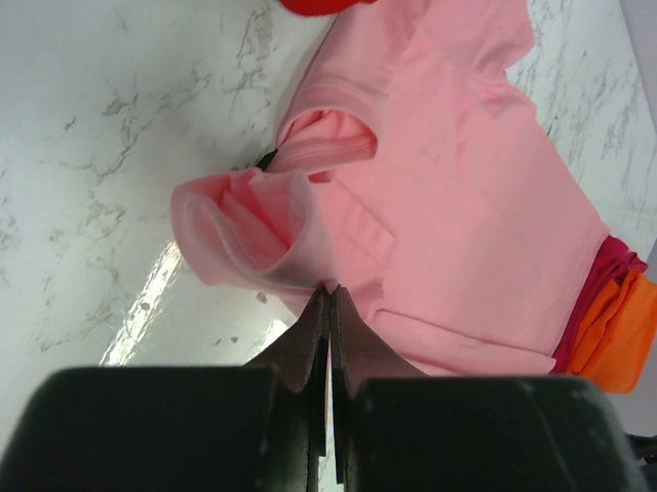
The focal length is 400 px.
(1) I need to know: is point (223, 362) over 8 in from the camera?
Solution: Yes
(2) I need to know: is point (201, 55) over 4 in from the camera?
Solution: Yes
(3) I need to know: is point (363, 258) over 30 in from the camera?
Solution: No
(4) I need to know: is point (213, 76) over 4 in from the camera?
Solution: Yes
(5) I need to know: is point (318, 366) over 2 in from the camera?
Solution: Yes
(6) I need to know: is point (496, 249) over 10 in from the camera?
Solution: Yes
